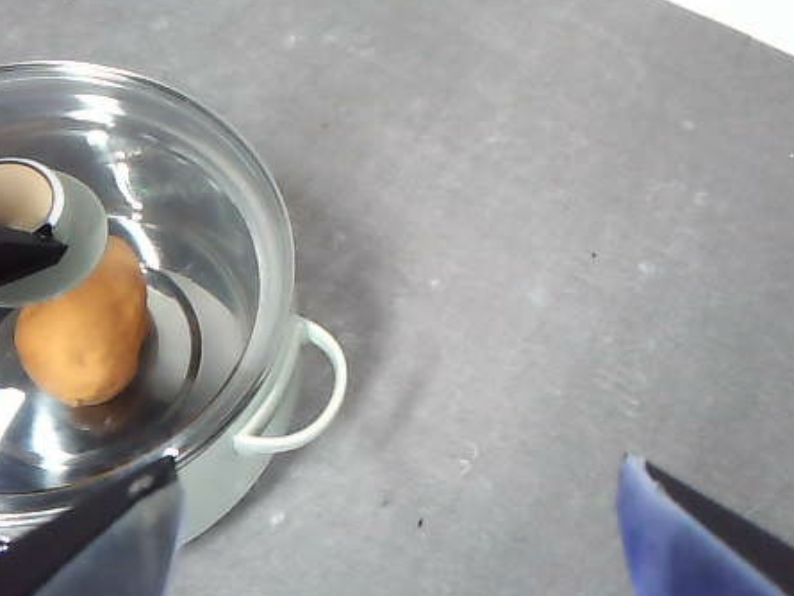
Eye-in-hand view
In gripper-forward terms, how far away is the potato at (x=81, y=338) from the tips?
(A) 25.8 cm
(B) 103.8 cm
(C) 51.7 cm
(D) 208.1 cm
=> A
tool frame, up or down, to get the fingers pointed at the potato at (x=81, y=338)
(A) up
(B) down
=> B
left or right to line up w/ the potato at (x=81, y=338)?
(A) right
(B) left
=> B
